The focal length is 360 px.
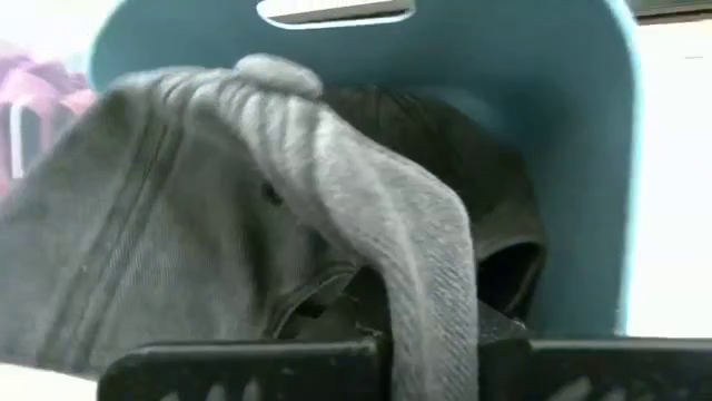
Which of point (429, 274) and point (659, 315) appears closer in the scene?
point (429, 274)

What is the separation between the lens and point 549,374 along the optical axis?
1.40 inches

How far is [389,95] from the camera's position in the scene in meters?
0.183

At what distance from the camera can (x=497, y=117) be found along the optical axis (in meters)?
0.177

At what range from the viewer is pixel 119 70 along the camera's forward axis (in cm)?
14.1

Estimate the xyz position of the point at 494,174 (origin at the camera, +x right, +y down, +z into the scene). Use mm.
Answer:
(63, -13, 170)

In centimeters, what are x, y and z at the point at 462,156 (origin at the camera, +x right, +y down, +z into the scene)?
(5.0, -2.2, 17.6)

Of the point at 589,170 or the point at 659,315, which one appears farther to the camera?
the point at 659,315

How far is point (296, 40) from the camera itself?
0.154 meters

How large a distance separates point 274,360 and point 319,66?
0.158 metres

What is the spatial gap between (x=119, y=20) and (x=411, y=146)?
0.424 ft

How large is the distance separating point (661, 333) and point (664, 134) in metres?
0.100

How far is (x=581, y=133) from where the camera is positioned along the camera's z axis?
0.125 meters

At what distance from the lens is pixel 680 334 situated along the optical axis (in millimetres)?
177

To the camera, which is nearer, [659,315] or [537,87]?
[537,87]

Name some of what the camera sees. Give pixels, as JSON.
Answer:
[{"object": "cap", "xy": [223, 223]}]

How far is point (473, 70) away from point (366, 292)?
12.1 cm

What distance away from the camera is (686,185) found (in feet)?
0.583
